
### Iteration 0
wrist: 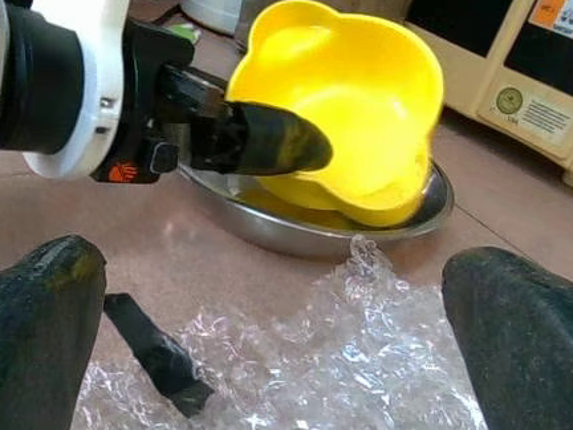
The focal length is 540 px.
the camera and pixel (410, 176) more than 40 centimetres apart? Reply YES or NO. NO.

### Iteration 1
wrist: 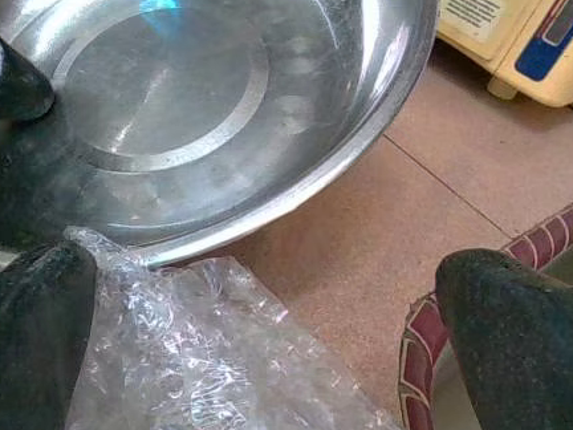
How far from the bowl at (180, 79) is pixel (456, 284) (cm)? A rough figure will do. 11 centimetres.
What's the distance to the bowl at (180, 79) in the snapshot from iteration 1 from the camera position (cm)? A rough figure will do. 17 centimetres.
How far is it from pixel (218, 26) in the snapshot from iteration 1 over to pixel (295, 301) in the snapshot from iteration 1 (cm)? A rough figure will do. 10 centimetres.
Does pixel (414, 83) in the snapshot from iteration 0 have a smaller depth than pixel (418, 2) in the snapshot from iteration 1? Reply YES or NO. NO.
